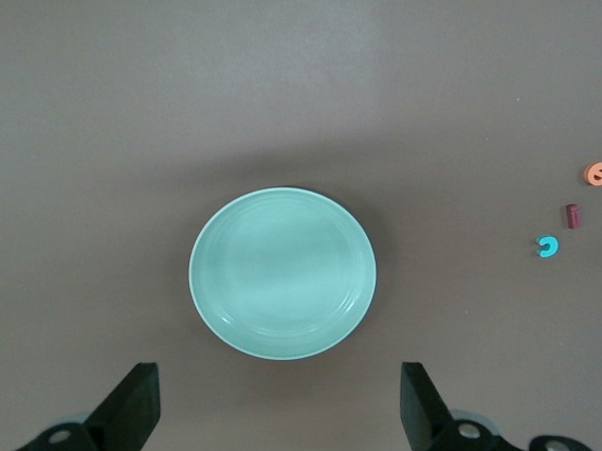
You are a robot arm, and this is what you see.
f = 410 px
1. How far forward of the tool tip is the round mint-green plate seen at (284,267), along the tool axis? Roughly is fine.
About 29 cm, forward only.
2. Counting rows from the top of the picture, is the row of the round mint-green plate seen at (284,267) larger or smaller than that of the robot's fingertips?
The row number is smaller for the round mint-green plate seen at (284,267).
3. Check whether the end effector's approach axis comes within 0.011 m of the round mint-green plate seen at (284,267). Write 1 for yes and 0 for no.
0
